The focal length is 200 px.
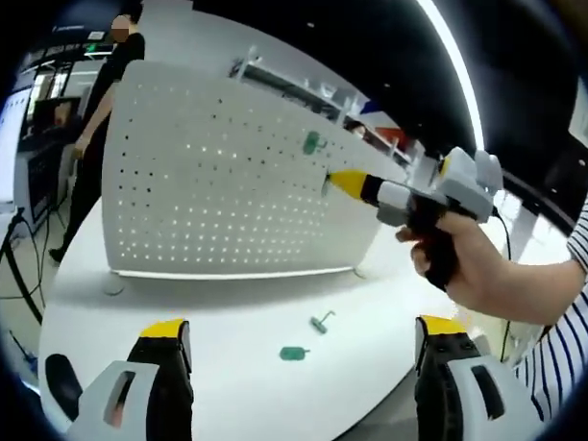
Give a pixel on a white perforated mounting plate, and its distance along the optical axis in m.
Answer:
(210,183), 0.310 m

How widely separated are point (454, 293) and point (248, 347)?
0.999ft

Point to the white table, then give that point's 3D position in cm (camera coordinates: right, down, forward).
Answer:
(210,316), at (-14.8, 16.8, 31.1)

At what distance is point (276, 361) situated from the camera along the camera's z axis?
0.893 ft

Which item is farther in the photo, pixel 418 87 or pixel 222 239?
pixel 418 87

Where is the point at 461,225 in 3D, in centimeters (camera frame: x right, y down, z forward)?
(15.1, 0.3, 13.9)

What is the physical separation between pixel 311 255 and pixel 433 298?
0.581 meters

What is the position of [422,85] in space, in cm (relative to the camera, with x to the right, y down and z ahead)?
(202.8, -220.5, 224.9)

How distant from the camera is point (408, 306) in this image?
0.545m

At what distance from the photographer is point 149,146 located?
9.00 inches

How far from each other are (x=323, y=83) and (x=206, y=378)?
3.049 m

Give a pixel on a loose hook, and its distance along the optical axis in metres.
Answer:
(319, 324), 0.374 metres

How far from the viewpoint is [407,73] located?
7.062ft

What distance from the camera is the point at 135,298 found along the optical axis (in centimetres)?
26.1

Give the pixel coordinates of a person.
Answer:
[100,114]

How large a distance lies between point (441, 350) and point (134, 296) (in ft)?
1.355

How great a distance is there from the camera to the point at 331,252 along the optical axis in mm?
556

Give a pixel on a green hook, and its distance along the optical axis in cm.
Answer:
(312, 141), 36.0 cm

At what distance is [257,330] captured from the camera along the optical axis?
32.4 cm

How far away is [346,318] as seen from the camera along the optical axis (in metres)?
0.425

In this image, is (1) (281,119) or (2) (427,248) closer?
(2) (427,248)
